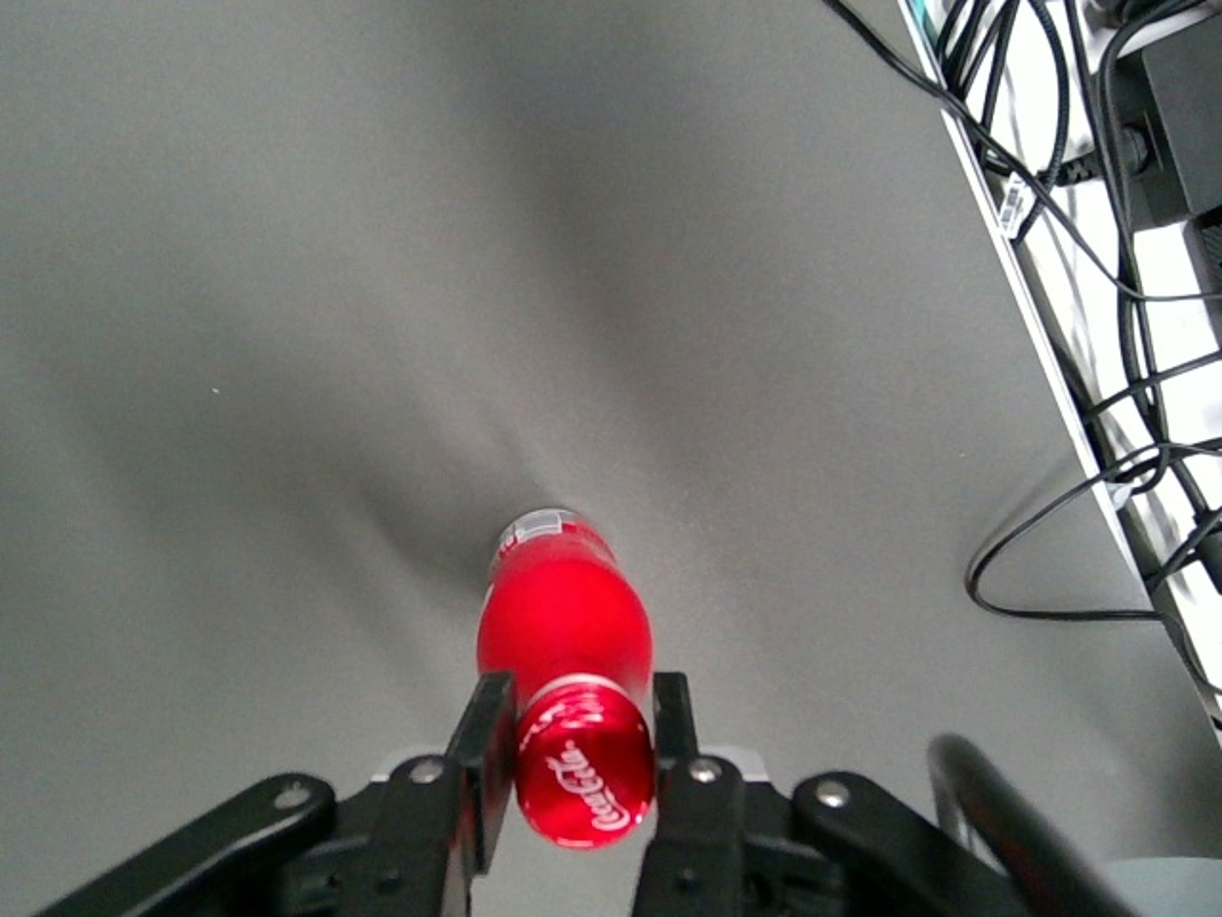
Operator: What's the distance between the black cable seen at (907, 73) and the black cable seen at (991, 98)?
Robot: 0.047 m or so.
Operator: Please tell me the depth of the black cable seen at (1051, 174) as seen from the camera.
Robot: Maybe 0.343 m.
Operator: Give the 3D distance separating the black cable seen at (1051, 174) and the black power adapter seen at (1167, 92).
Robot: About 0.062 m.
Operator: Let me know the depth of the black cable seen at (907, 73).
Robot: Its depth is about 0.326 m.
